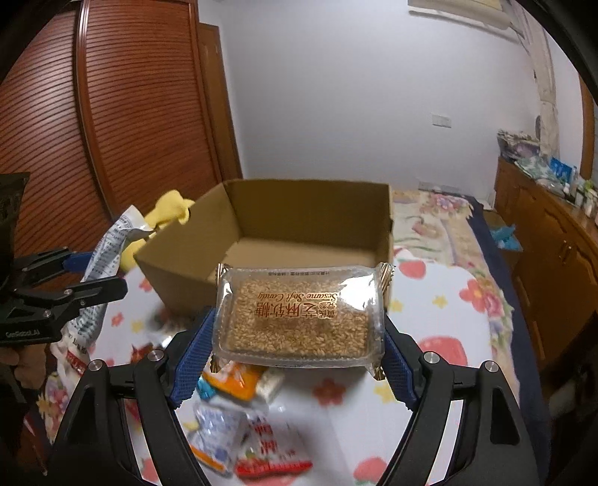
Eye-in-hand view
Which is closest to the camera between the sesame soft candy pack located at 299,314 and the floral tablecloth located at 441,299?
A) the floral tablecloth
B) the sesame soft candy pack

B)

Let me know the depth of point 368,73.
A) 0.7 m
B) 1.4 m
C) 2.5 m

B)

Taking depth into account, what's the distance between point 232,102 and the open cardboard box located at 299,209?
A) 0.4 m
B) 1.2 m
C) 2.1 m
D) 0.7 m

C)

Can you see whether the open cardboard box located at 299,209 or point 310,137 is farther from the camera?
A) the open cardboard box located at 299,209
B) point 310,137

B)

